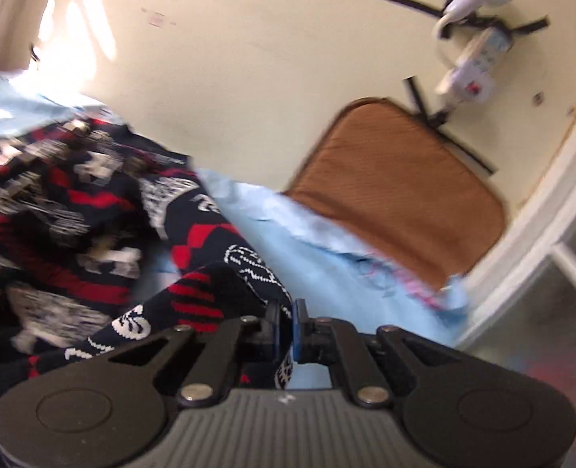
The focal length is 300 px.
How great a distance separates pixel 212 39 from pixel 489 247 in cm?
49.8

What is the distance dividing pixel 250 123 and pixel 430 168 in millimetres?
248

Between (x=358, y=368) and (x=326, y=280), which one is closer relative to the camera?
(x=358, y=368)

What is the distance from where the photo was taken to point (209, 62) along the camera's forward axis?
37.7cm

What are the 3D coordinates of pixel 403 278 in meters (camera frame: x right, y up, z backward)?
(0.162, -0.062, -0.393)

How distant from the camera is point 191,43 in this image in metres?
0.371

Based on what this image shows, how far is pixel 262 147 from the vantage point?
0.402 meters

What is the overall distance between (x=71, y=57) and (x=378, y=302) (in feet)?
2.414

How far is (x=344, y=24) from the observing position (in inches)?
12.57

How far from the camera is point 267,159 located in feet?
1.333

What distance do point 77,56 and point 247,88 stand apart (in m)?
0.415

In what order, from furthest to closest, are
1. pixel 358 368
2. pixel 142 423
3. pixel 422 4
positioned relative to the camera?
pixel 422 4, pixel 358 368, pixel 142 423

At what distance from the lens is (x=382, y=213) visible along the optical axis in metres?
0.374

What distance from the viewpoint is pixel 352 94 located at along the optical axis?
1.147 ft

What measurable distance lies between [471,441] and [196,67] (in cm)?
48.3

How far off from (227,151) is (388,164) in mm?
226

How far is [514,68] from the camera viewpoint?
273 mm

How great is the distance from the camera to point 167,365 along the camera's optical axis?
0.213ft

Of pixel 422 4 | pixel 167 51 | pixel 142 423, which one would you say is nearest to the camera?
pixel 142 423

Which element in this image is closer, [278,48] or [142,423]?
[142,423]

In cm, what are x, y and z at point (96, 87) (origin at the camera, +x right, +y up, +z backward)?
(-36.3, 28.0, -43.0)

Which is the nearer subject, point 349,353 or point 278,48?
point 349,353

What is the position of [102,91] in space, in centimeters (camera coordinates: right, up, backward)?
(-34.7, 26.9, -43.0)
